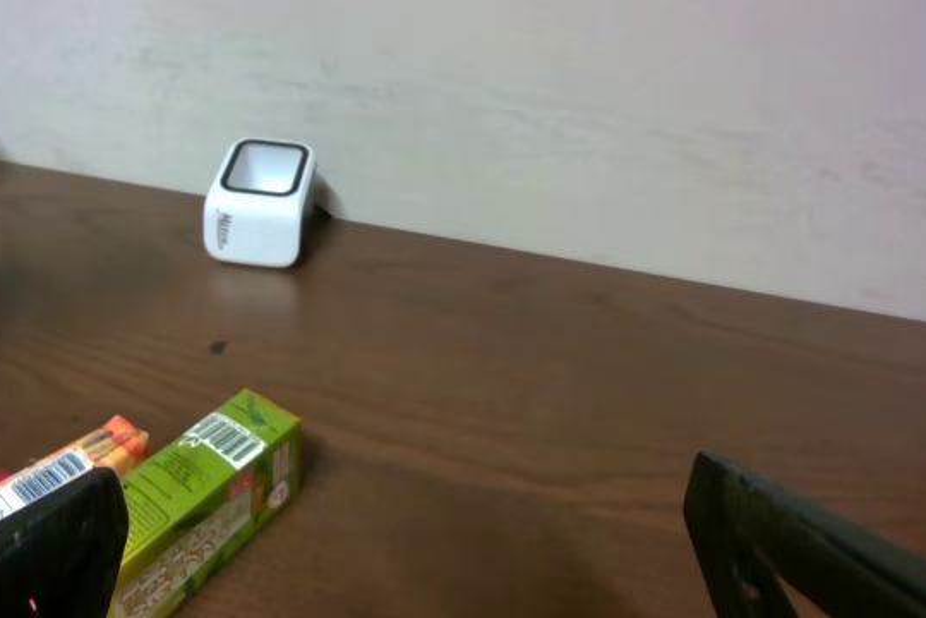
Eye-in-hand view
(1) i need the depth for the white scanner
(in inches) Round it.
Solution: 19 inches.
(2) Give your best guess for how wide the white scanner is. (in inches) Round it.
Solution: 3 inches.
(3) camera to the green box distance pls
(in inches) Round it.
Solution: 9 inches.
